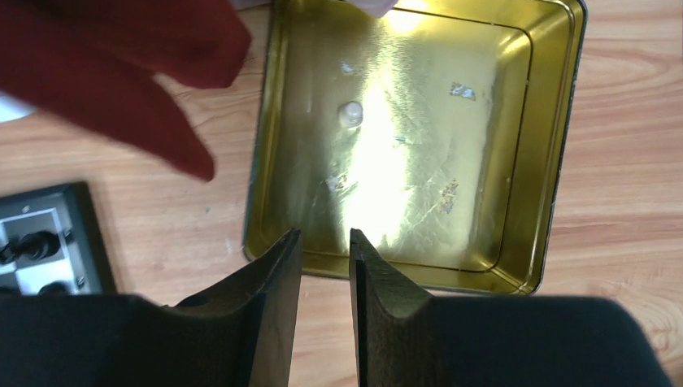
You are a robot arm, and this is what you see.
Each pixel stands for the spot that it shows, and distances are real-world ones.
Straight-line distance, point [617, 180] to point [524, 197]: 3.4 in.
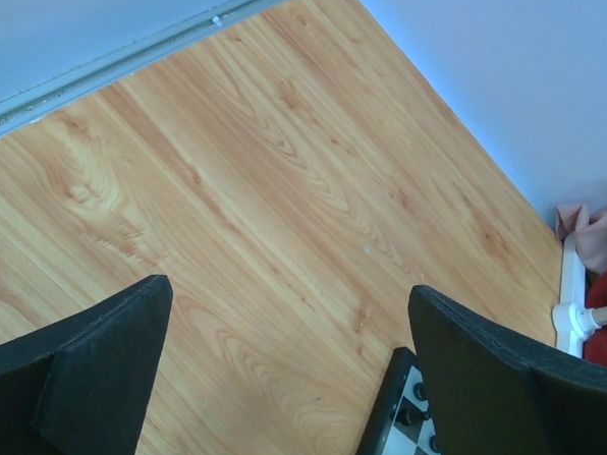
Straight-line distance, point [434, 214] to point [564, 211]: 11.4 in.
